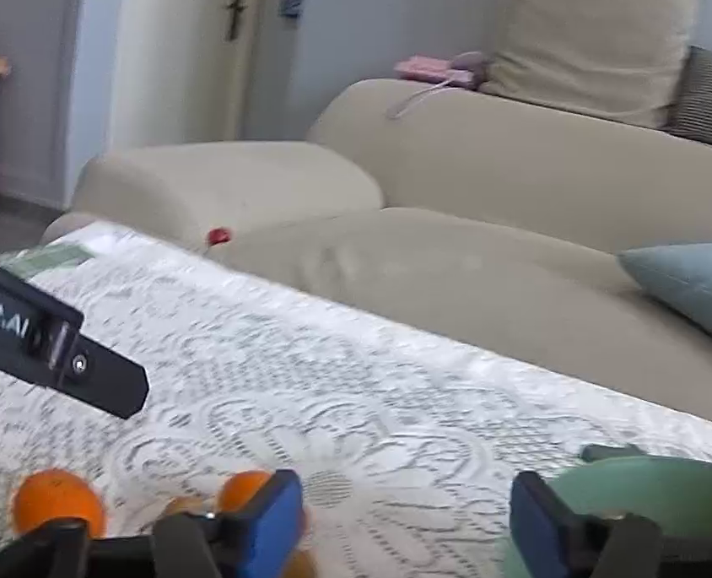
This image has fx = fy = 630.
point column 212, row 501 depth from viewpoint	0.325 metres
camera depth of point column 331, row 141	1.470 metres
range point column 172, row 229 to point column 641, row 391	0.671 metres
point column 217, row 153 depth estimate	1.125 metres
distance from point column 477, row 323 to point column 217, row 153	0.667 metres
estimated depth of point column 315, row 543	0.303 metres
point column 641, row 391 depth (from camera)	0.565 metres
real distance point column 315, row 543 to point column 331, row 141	1.262 metres
